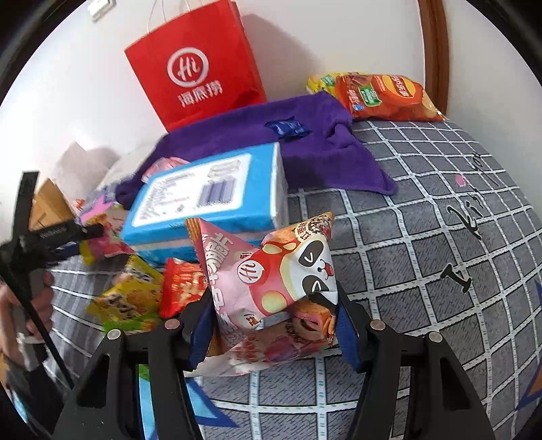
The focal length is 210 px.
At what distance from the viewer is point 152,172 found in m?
0.276

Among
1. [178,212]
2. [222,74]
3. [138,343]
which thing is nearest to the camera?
[138,343]

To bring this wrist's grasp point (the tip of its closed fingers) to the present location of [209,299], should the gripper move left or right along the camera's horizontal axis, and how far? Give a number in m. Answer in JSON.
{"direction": "left", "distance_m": 0.032}

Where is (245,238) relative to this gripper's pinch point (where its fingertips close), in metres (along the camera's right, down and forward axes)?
(-0.023, -0.031, 0.021)

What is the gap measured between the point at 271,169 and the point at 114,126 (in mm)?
627

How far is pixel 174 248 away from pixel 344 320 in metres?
0.149

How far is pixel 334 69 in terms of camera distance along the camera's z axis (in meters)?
0.379

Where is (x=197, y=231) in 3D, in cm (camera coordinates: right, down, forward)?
(-4.3, 0.1, 10.9)

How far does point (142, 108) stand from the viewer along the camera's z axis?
418mm

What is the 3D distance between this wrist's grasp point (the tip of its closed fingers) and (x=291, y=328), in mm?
39

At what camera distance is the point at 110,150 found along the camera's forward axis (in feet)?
1.628

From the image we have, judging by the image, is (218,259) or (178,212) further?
(178,212)

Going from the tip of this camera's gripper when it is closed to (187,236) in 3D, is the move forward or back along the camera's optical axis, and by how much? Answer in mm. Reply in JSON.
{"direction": "forward", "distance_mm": 25}

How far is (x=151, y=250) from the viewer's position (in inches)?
6.86

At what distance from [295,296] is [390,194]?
6.29 inches

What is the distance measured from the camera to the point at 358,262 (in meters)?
0.152

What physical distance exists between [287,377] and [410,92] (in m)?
0.424

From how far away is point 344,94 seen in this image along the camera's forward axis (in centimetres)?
27.6

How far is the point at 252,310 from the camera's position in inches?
3.20

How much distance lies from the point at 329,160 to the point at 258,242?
0.352ft

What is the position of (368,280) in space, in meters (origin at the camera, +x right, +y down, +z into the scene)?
(0.069, 0.037, 0.142)

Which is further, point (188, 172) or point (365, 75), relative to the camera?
point (365, 75)

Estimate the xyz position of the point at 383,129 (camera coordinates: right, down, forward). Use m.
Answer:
(0.166, -0.156, 0.261)

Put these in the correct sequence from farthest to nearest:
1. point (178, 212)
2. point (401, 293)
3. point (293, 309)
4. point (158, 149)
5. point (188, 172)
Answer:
1. point (158, 149)
2. point (188, 172)
3. point (178, 212)
4. point (401, 293)
5. point (293, 309)

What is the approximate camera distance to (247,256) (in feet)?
0.313

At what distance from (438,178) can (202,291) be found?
0.877 ft

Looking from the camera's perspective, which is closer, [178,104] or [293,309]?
[293,309]
